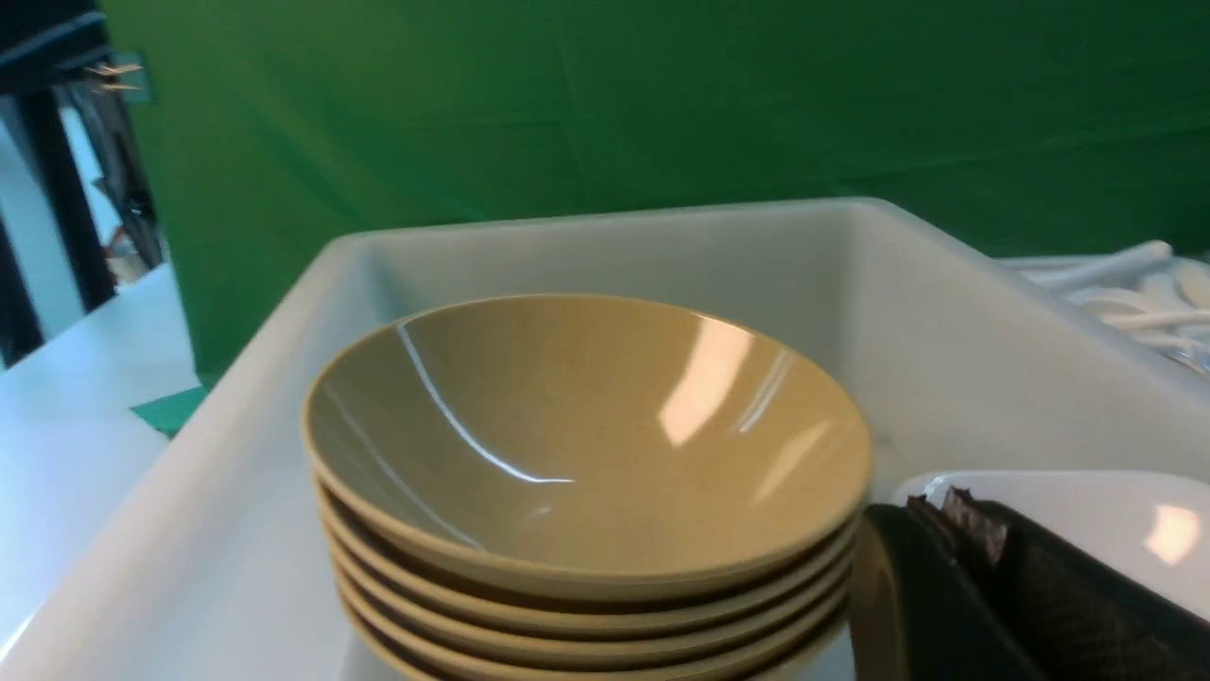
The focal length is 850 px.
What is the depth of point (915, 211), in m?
0.66
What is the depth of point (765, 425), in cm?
38.3
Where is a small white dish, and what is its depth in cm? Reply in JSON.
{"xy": [1132, 514], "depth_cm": 30.6}
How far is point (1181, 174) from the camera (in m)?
0.65
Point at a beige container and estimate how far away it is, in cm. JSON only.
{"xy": [594, 447], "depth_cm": 40.8}
